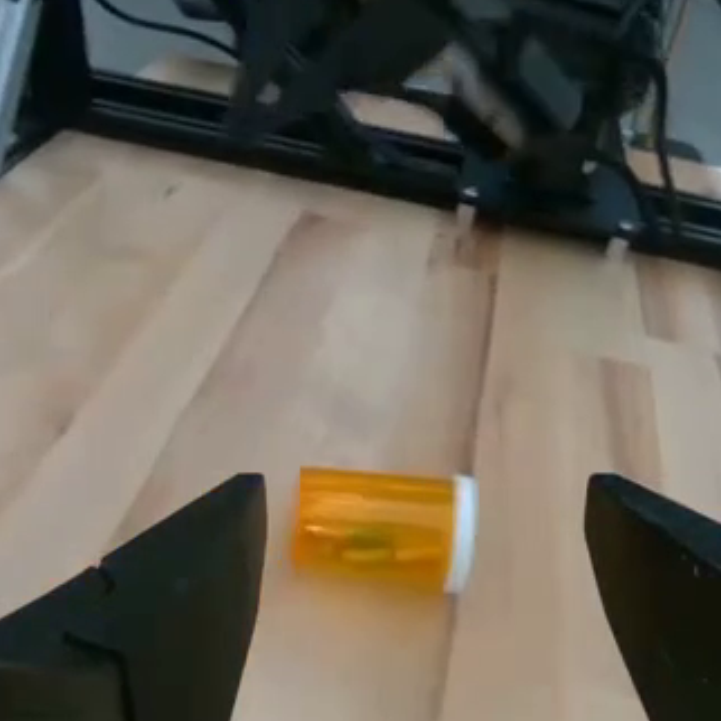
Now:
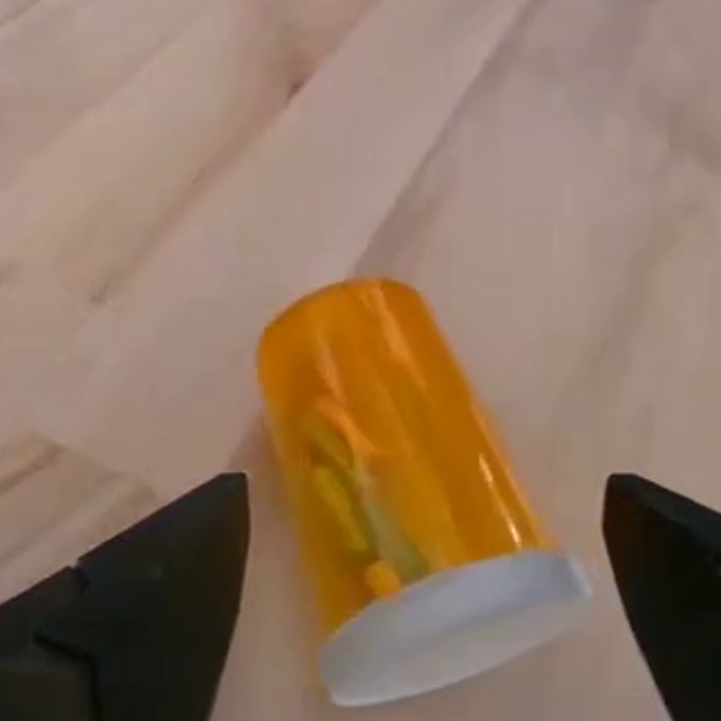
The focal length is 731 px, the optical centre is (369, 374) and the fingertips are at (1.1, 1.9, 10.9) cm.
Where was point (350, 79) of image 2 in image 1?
[101, 417]
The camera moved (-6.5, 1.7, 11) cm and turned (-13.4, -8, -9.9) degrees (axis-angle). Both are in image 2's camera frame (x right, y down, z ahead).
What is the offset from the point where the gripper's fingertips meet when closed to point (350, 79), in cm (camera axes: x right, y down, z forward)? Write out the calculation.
In image 1: (101, 417)
Lens distortion: small
With the camera's turn undone = (101, 417) rotated by (13.4, 8, 9.9) degrees = (219, 209)
Shift in x = 219 - 350 = -131 px
Pixels from centre = 219 - 369 = -150 px
Depth = (focal length * move right - pixels from centre * move ahead) / shift = (731 * (-6.5) - (-150) * 11) / (-131) = (-4751.5 - (-1650)) / (-131) = -3101.5 / (-131) = 23.7 cm
Right of the camera = (x - centre x) * depth / focal length = (350 - 369) * 23.7 / 731 = -0.6 cm
Down from the camera = (y - centre y) * depth / focal length = (79 - 374) * 23.7 / 731 = -9.6 cm
From the fingertips = (right, down, depth) - fingertips = (-0.6, -9.6, 23.7) - (1.1, 1.9, 10.9) = (-1.7, -11.5, 12.8) cm
Between the fingers? no
